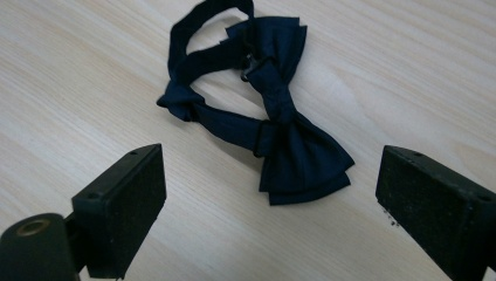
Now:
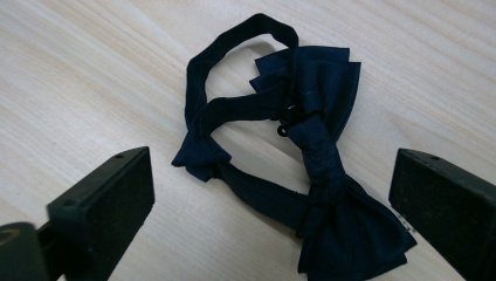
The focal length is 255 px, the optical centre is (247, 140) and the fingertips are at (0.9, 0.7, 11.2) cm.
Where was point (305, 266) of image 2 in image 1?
[265, 184]
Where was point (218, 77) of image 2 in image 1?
[197, 44]
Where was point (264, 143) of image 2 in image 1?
[234, 94]
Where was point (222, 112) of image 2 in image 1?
[198, 65]
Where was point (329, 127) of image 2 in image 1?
[281, 73]
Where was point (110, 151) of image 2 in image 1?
[108, 104]
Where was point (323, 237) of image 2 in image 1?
[277, 158]
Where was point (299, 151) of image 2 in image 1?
[260, 96]
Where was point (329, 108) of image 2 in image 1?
[282, 59]
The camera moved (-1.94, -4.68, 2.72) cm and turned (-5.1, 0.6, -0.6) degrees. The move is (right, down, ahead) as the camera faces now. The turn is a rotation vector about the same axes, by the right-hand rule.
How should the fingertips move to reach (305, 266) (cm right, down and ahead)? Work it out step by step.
Same point in image 1: (265, 184)
Lens distortion: small
With the camera's turn undone = (265, 184) rotated by (5.1, -0.6, 0.6) degrees = (262, 161)
Parallax in y = 161 − 266 = -105 px
Pixels from centre = 161 − 140 = 21 px
Depth = (focal length × move down − pixels from centre × move ahead) / parallax = (255 × (-4.68) − 21 × 2.72) / (-105) = (-1193.4 − 57.12) / (-105) = -1250.52 / (-105) = 11.9 cm
Right of the camera = (x − centre x) × depth / focal length = (305 − 247) × 11.9 / 255 = 2.7 cm
Down from the camera = (y − centre y) × depth / focal length = (266 − 140) × 11.9 / 255 = 5.9 cm
Offset = (right, down, depth) − fingertips = (2.7, 5.9, 11.9) − (0.9, 0.7, 11.2) = (1.8, 5.2, 0.7) cm
Between the fingers? no
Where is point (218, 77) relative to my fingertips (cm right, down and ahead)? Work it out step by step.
Same point in image 1: (197, 44)
Lens distortion: small
With the camera's turn undone = (197, 44) rotated by (5.1, -0.6, 0.6) degrees = (193, 16)
Parallax in y = 16 − 77 = -61 px
Pixels from centre = 16 − 140 = -124 px
Depth = (focal length × move down − pixels from centre × move ahead) / parallax = (255 × (-4.68) − (-124) × 2.72) / (-61) = (-1193.4 − (-337.28)) / (-61) = -856.12 / (-61) = 14.0 cm
Right of the camera = (x − centre x) × depth / focal length = (218 − 247) × 14.0 / 255 = -1.6 cm
Down from the camera = (y − centre y) × depth / focal length = (77 − 140) × 14.0 / 255 = -3.5 cm
Offset = (right, down, depth) − fingertips = (-1.6, -3.5, 14.0) − (0.9, 0.7, 11.2) = (-2.5, -4.2, 2.8) cm
Between the fingers? no
